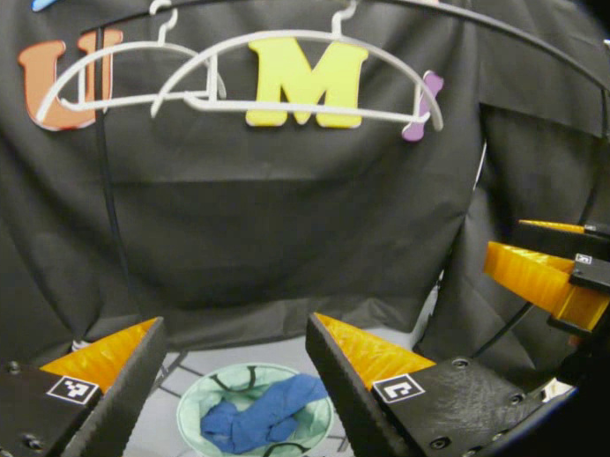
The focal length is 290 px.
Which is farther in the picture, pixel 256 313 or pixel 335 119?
pixel 256 313

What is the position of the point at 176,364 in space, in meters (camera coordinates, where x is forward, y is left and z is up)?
(0.937, 0.474, -0.647)

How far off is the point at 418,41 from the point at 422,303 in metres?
1.243

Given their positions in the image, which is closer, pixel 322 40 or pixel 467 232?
pixel 322 40

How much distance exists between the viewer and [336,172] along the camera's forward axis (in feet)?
2.659

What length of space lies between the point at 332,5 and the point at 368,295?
123.9 centimetres

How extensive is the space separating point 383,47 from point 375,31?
0.191ft

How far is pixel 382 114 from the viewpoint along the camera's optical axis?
29.03 inches

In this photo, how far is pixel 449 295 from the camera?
1033 millimetres

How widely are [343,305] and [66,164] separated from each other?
47.03 inches

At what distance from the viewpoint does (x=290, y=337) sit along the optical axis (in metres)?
1.135

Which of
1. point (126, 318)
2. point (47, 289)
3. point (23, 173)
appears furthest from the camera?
point (126, 318)

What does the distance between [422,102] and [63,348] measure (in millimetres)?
1673

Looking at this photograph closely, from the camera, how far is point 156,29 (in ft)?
1.415

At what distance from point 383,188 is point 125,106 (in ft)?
2.706

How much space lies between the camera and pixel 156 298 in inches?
34.51

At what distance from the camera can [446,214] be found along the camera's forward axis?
103.0 cm

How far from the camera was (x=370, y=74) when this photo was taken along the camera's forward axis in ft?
2.202

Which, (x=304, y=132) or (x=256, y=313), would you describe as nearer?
(x=304, y=132)

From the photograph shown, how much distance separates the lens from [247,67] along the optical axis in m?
0.568

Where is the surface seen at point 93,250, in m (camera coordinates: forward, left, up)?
(0.716, 0.664, -0.100)

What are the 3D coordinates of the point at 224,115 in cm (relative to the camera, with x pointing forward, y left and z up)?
(62.3, 19.0, 31.7)

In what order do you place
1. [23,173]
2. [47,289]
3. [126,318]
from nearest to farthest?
[23,173] → [47,289] → [126,318]
